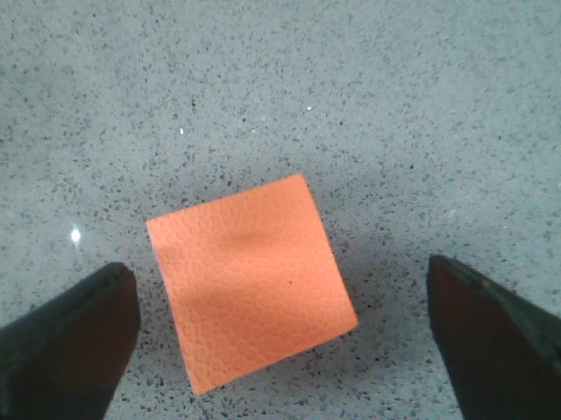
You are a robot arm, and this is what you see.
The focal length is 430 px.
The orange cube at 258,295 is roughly 0.057 m across.
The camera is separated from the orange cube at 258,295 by 0.144 m.
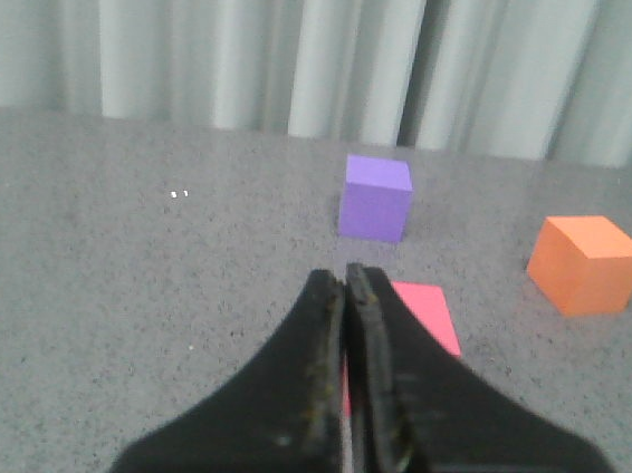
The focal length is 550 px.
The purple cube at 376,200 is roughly 0.062 m across.
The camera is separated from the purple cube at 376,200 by 0.496 m.
